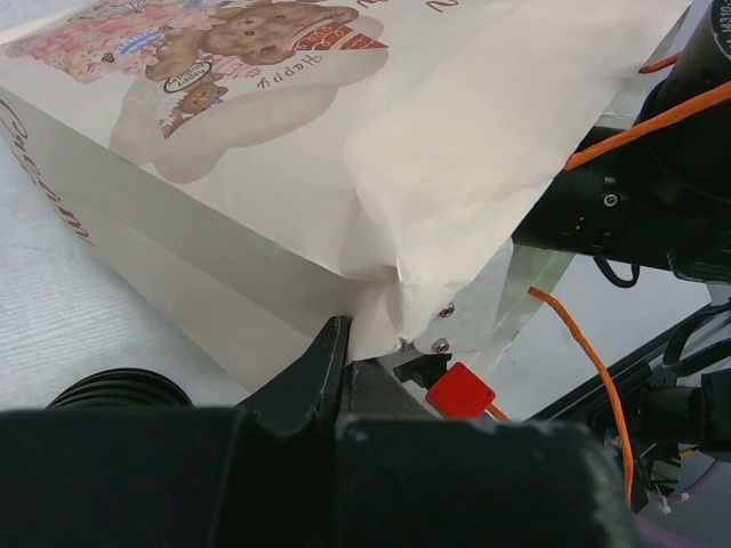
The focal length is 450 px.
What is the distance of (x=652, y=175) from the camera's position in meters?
0.160

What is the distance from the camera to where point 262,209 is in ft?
0.426

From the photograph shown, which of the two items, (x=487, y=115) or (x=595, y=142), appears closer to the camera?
(x=487, y=115)

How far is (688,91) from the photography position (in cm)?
13.2

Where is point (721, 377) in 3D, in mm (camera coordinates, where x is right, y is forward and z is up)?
(353, 437, -97)

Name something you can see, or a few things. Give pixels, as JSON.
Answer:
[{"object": "orange cord", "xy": [609, 385]}]

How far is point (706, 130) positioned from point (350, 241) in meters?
0.116

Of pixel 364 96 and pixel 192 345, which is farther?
pixel 192 345

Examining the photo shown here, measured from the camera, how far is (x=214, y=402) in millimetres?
311

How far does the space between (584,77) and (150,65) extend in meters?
0.161

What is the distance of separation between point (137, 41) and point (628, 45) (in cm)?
19.3

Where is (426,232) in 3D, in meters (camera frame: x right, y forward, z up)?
(0.015, 0.110, 0.011)

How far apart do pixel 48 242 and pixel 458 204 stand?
28.1cm

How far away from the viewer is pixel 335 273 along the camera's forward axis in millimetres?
118

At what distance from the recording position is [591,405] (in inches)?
18.98

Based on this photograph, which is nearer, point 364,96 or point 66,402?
point 364,96

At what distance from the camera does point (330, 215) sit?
119 millimetres

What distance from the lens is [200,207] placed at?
0.469 feet
